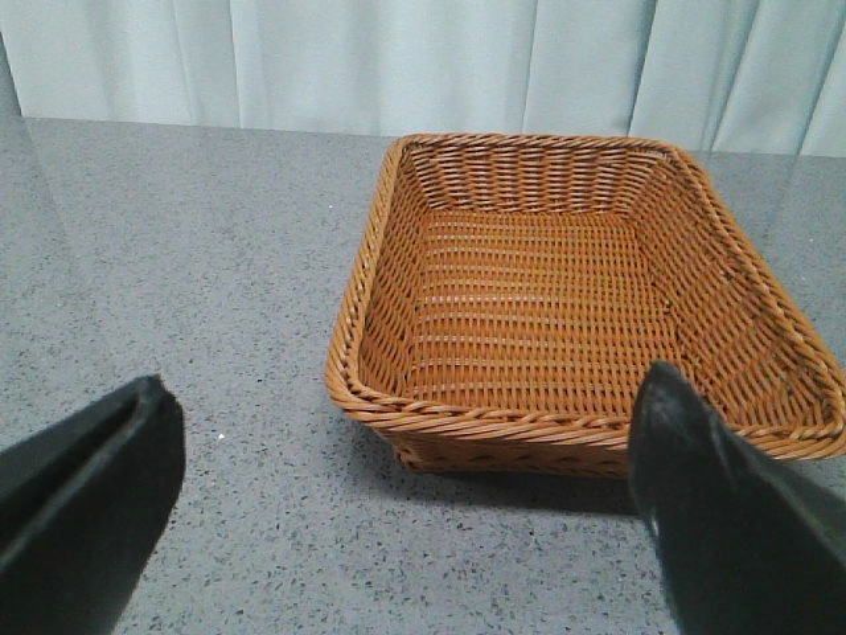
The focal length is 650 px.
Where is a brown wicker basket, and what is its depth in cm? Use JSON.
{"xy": [530, 267], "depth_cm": 48.6}
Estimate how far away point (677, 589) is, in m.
0.09
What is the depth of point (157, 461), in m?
0.09
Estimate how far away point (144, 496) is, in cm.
8.6
